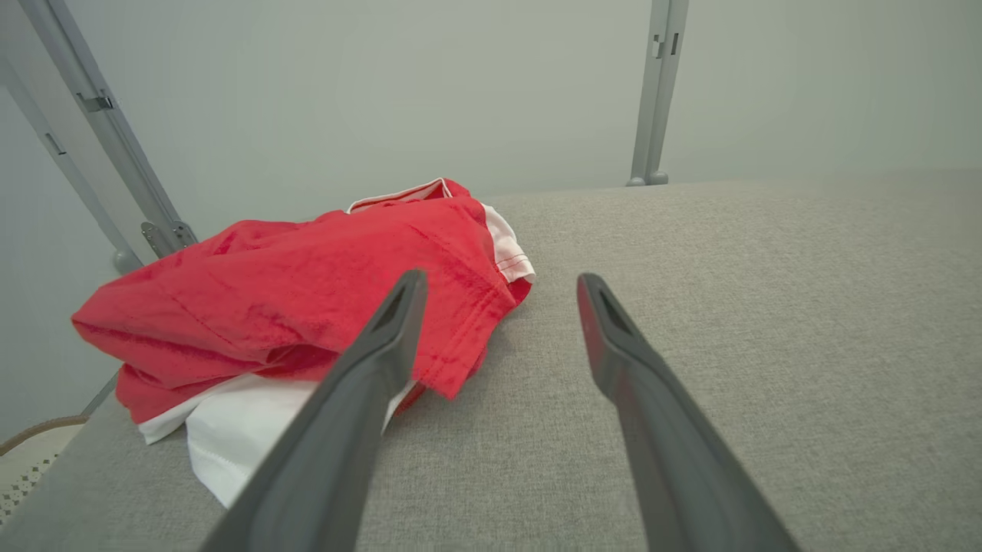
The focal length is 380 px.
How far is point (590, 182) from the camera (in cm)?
75.7
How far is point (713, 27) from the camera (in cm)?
61.8
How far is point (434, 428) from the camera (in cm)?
20.9
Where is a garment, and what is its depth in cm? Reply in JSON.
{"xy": [308, 299], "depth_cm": 18.5}
